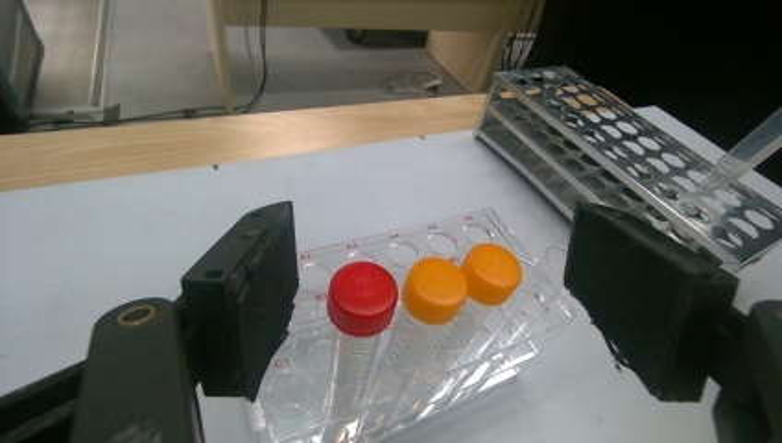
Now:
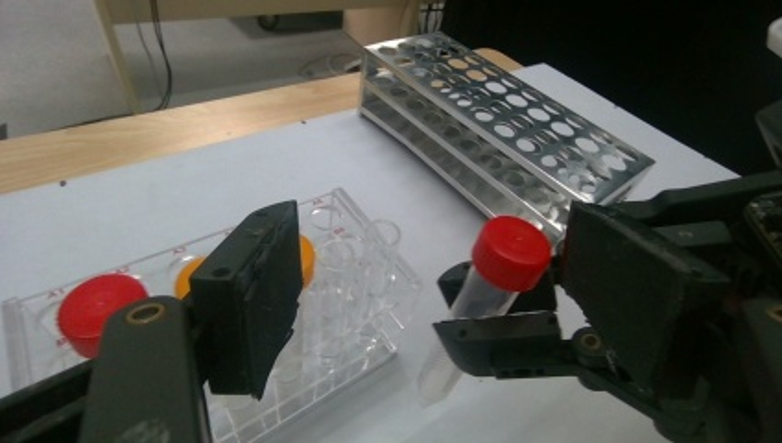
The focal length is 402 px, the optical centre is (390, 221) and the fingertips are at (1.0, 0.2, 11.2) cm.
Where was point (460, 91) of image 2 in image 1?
[589, 126]
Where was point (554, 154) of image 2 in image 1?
[692, 201]
